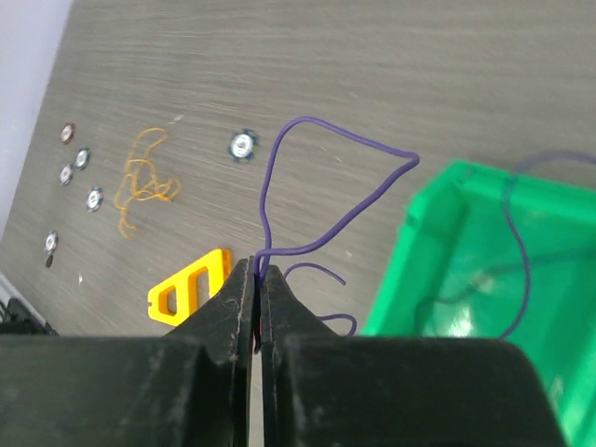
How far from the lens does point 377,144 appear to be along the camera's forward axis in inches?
14.66

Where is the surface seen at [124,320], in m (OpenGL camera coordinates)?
(-0.236, -0.132, -0.527)

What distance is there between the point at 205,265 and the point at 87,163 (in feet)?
1.12

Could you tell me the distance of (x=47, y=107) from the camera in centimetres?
74.2

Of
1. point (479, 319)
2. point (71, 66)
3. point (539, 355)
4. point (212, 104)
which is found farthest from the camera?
point (71, 66)

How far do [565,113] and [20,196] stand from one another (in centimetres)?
86.8

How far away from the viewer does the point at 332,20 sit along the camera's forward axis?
41.9cm

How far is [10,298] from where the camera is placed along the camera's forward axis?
71.1cm

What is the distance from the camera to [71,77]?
2.318 ft

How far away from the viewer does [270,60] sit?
456 millimetres

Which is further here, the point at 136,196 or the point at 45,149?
the point at 45,149

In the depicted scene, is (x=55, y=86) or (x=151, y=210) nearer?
(x=151, y=210)

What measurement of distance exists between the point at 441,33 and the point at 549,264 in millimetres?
209

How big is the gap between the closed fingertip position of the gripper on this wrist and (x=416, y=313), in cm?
20.4

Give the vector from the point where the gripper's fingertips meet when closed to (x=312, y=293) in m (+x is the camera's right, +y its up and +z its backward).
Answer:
(0.028, -0.049, -0.237)

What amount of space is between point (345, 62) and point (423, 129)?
0.11 meters

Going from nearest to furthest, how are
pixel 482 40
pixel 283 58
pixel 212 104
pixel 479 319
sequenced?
pixel 479 319 → pixel 482 40 → pixel 283 58 → pixel 212 104

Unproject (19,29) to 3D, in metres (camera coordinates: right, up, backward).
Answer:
(-0.556, 0.388, -0.754)

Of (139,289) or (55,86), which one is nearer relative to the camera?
(139,289)

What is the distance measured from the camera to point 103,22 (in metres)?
0.67

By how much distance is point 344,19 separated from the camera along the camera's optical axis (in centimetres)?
41.2

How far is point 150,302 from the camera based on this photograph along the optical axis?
47.9cm

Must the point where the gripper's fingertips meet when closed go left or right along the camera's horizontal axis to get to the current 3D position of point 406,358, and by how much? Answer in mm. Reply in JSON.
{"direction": "right", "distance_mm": 24}

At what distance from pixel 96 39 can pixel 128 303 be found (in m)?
0.47

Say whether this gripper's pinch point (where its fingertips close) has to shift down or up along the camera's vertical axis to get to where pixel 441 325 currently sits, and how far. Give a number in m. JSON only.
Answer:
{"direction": "down", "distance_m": 0.062}

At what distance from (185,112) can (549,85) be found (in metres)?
0.40

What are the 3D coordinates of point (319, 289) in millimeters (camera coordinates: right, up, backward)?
(20, -62, -382)
